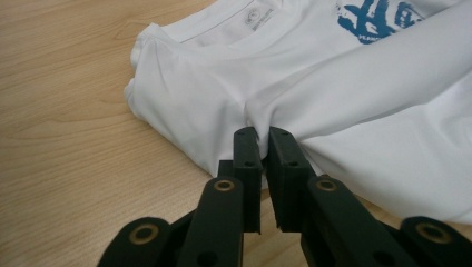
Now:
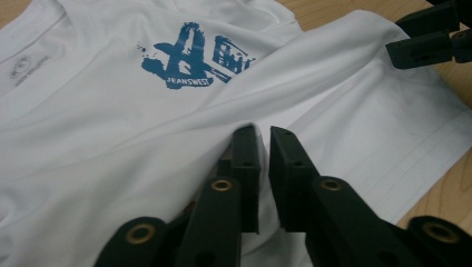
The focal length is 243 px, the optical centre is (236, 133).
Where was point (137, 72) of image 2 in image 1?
[334, 28]
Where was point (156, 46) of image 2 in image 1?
[346, 7]
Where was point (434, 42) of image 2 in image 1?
moved
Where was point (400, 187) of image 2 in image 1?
out of view
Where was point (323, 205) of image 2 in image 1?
on the gripper
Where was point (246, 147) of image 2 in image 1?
on the gripper
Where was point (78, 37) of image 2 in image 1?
out of view
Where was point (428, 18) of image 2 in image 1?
moved
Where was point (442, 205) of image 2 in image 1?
out of view
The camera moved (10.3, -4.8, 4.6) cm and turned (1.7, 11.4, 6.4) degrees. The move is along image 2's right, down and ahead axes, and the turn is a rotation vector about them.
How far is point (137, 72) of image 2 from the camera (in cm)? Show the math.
Match in image 1: (334, 28)
Lens distortion: small
Corrected for the turn = (334, 28) rotated by (-1.7, -11.4, -6.4) degrees = (270, 35)
Parallax in x = 270 - 137 = 133 px
Pixels from centre = 270 - 236 = 34 px
Depth = (focal length * move right - pixels from centre * move ahead) / parallax = (243 * 10.3 - 34 * 4.6) / 133 = (2502.9 - 156.4) / 133 = 2346.5 / 133 = 17.6 cm
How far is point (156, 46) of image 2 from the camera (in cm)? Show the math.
Match in image 1: (346, 7)
Lens distortion: small
Corrected for the turn = (346, 7) rotated by (-1.7, -11.4, -6.4) degrees = (278, 15)
Parallax in x = 278 - 156 = 122 px
Pixels from centre = 278 - 236 = 42 px
Depth = (focal length * move right - pixels from centre * move ahead) / parallax = (243 * 10.3 - 42 * 4.6) / 122 = (2502.9 - 193.2) / 122 = 2309.7 / 122 = 18.9 cm
